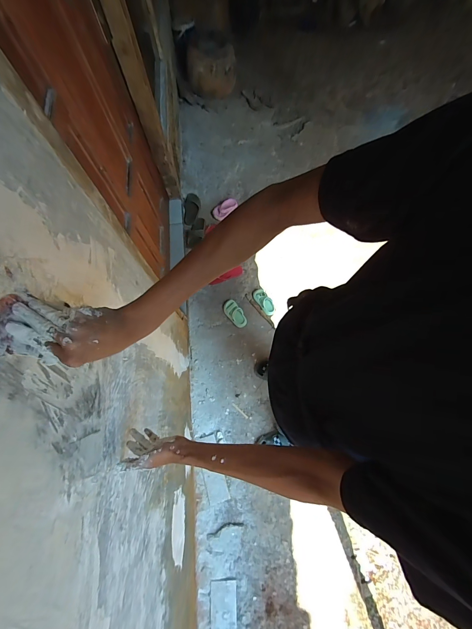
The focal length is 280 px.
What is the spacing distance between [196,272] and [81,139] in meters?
0.649

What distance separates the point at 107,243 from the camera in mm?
623

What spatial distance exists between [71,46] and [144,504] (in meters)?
1.208

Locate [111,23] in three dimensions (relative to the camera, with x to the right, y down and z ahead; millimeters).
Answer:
(-429, -999, 959)

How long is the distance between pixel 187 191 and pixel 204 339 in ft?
3.301

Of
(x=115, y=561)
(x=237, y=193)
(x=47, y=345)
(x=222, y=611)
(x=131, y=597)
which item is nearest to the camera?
(x=47, y=345)

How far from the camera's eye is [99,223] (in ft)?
1.938

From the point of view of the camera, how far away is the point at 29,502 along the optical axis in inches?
13.50

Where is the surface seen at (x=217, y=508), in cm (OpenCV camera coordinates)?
(-8.7, 92.9, 134.0)

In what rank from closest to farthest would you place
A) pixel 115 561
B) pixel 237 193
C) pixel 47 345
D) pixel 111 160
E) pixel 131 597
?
1. pixel 47 345
2. pixel 115 561
3. pixel 131 597
4. pixel 111 160
5. pixel 237 193

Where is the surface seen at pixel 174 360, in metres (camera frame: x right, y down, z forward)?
(-0.269, 0.201, 1.222)

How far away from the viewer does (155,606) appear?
2.357ft

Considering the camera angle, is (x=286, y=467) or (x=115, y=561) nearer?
(x=286, y=467)

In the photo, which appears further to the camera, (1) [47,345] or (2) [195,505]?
(2) [195,505]

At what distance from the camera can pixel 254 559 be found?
127.1 cm

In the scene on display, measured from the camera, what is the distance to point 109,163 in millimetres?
920

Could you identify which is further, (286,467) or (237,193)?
(237,193)

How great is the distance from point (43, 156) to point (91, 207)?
0.142 m

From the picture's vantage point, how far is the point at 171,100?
1.826m

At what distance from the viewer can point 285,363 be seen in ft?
1.777

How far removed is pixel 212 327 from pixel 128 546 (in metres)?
1.061

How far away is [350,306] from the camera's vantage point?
0.410 metres

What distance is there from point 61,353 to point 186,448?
293 millimetres
